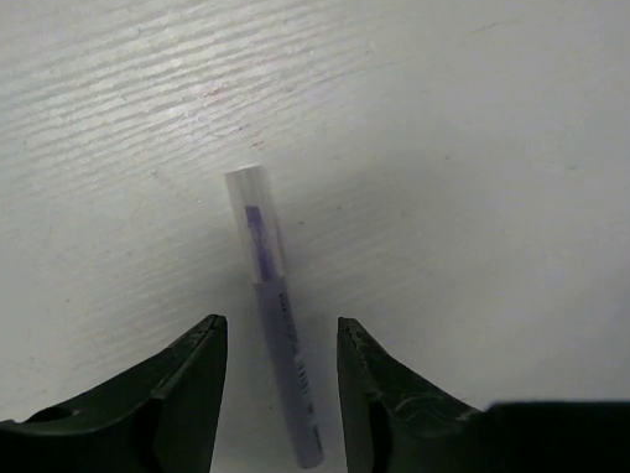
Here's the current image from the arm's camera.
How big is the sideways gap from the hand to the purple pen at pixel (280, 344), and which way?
left: 0.1 centimetres
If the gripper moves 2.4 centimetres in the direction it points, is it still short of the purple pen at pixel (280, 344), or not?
no
